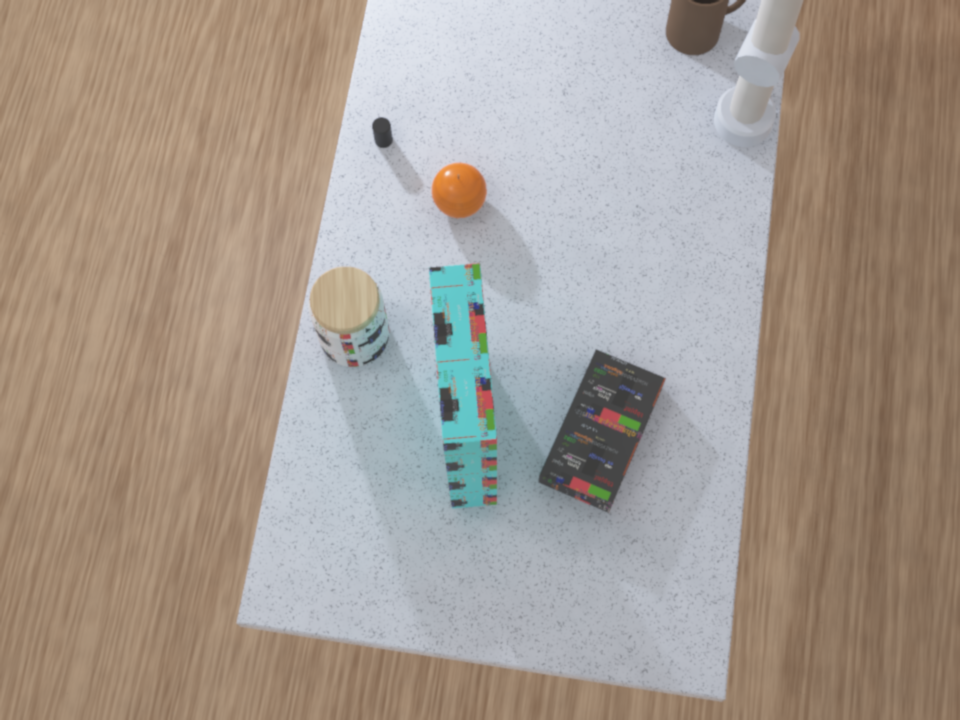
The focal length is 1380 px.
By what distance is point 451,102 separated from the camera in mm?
1799

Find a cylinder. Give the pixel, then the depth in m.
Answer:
[382, 132], 1.740 m

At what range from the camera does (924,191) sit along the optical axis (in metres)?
2.759

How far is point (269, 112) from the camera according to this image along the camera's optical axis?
2.836 meters

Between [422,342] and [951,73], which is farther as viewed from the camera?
[951,73]

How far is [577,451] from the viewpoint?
5.263 ft

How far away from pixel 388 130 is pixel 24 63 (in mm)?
1449

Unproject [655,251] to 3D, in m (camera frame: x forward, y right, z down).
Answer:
(1.725, 0.219, -0.135)

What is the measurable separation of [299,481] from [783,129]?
1.563 meters

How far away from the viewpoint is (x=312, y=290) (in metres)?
1.581

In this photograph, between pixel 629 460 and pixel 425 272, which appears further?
pixel 425 272

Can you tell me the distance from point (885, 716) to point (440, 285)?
1.438 meters

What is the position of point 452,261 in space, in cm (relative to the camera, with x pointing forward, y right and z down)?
(172.4, -3.4, -12.3)

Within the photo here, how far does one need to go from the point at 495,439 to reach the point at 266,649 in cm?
126.1

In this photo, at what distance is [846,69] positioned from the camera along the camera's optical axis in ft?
9.360

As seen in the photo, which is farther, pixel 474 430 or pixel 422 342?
pixel 422 342

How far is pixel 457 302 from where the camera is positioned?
141.0 centimetres

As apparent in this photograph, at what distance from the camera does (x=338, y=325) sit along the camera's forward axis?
1.566 meters
